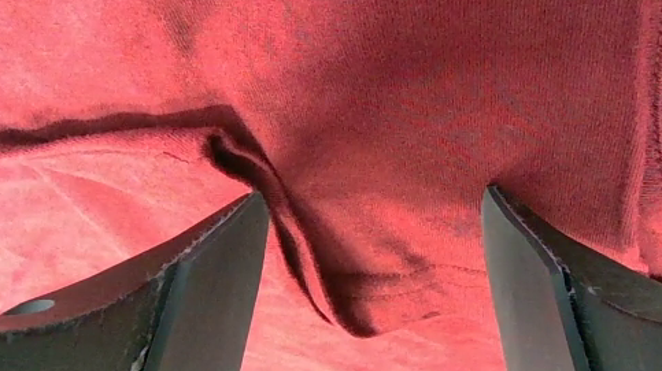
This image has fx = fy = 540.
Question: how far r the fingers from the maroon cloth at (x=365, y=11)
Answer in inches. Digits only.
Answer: 2.2

